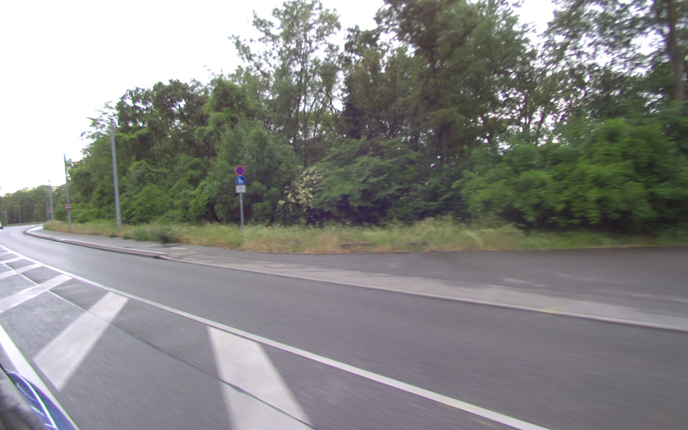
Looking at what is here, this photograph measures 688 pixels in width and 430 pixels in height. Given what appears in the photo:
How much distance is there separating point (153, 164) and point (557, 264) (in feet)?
163

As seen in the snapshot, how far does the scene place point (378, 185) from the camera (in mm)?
18936

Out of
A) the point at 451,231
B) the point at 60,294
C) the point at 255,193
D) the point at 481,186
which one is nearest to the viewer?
the point at 60,294

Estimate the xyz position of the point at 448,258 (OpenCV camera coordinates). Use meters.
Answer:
(3.19, 1.30, 11.47)

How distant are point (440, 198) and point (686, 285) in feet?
42.2

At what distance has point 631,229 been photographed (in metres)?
14.1

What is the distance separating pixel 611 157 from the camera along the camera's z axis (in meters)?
13.2

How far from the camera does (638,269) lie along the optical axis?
8258mm

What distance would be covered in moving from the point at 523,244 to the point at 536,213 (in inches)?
71.0

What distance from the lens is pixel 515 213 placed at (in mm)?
15495

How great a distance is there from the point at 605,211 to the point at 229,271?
42.3 ft

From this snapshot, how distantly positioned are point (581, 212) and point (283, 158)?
51.0 feet

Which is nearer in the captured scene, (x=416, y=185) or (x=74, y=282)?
(x=74, y=282)

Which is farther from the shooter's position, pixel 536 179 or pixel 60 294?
pixel 536 179

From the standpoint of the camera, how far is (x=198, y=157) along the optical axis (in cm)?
3820

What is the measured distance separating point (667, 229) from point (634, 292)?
9606 millimetres

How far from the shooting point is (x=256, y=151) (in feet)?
73.0

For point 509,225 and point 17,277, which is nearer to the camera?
point 17,277

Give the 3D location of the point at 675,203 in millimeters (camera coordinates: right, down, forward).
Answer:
(11563, -387, 13261)

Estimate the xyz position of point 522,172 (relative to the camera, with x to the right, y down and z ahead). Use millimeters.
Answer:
(7394, -1715, 15660)

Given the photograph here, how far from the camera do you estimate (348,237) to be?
15091 mm

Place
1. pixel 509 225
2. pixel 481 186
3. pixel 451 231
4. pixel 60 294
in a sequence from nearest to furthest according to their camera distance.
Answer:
pixel 60 294 < pixel 509 225 < pixel 451 231 < pixel 481 186

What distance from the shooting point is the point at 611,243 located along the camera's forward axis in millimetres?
13057
